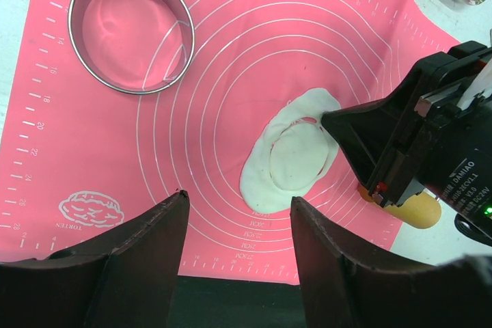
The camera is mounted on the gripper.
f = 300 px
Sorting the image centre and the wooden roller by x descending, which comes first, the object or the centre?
The object
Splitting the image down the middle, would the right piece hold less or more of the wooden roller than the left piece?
More
